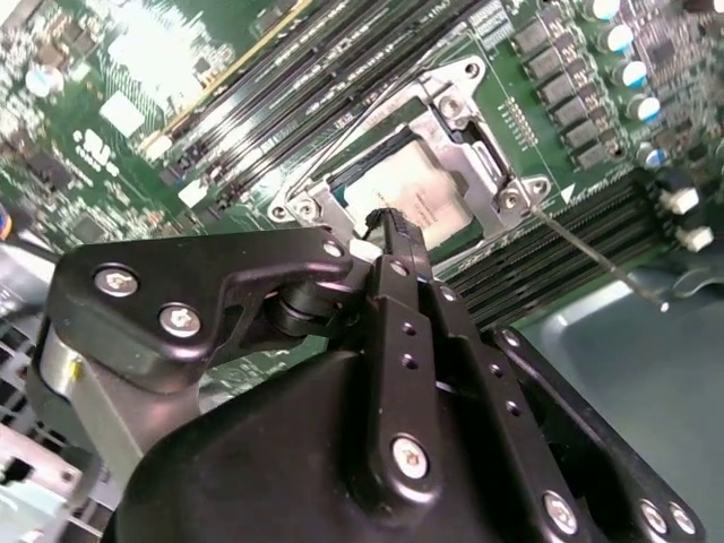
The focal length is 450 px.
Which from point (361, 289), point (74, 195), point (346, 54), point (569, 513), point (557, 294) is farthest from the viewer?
point (557, 294)

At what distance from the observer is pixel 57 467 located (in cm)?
16.6

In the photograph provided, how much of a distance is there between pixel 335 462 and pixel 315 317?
50 mm

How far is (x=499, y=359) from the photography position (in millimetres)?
103

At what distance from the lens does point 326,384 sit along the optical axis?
0.080 metres

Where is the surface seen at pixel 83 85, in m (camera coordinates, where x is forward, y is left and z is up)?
(0.167, 0.105, 0.069)

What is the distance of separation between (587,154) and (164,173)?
16.1cm

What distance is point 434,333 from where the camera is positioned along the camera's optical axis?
0.112 metres

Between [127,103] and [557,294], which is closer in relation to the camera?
[127,103]

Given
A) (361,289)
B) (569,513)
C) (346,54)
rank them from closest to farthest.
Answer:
(569,513)
(361,289)
(346,54)

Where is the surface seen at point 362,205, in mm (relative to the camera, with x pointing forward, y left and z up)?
(183, -1, 26)

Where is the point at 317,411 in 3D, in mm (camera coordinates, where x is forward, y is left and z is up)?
(74, 7, -24)

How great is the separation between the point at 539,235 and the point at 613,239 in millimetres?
34

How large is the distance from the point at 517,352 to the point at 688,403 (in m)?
0.089

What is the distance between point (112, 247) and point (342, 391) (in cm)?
4.8

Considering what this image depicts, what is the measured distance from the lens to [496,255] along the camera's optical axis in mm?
202

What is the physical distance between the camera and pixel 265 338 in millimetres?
108

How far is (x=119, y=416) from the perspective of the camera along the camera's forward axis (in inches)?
2.62

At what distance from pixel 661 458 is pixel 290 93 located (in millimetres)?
182

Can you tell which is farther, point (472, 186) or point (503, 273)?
point (503, 273)

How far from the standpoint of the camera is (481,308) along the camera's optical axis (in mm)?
215

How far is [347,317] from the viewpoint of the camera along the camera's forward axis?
0.119 meters

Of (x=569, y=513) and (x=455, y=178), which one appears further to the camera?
(x=455, y=178)
